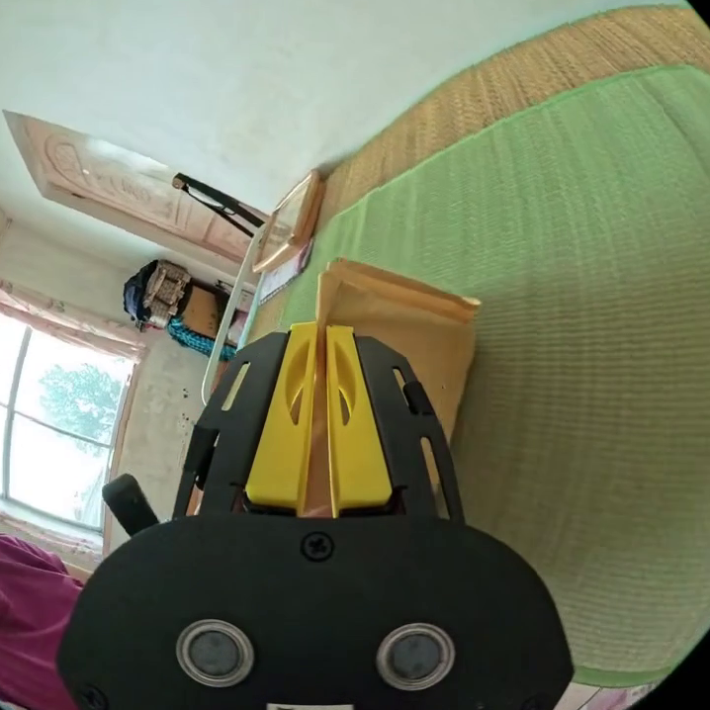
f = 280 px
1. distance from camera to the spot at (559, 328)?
0.25 meters
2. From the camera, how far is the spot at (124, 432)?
2.24 meters
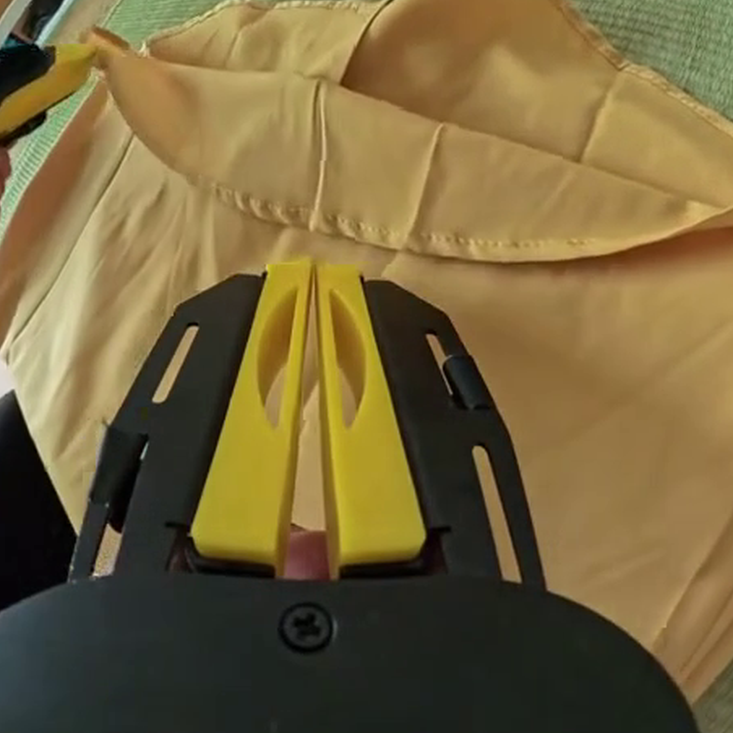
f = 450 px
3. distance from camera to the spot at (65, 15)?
0.55 meters
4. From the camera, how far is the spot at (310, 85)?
0.19 meters
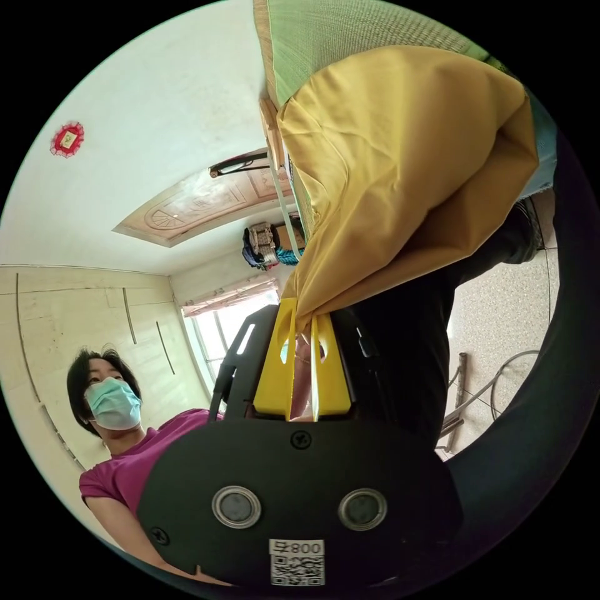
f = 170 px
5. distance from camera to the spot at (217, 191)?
1.39 meters
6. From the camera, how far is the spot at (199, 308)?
3.11 meters
